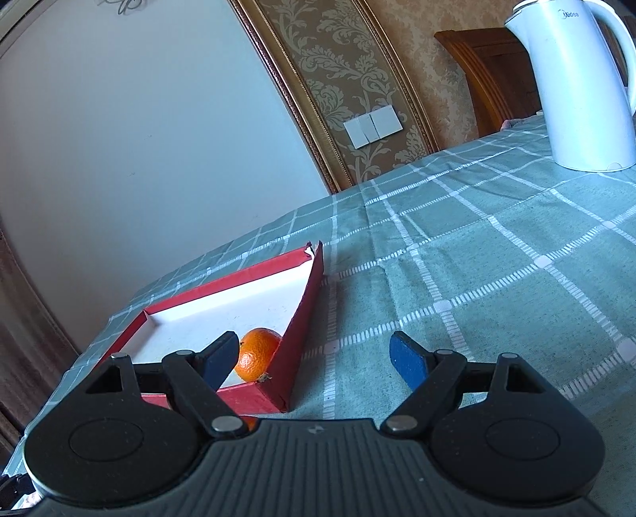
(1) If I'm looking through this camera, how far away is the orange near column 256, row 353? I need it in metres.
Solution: 0.196 metres
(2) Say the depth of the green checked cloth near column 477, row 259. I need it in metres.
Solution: 0.225 metres
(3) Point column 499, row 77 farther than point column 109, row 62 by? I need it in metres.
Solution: 0.100 metres
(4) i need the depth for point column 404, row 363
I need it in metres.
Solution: 0.115 metres
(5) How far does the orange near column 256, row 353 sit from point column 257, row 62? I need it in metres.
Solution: 0.872 metres
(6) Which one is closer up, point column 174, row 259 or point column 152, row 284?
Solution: point column 152, row 284
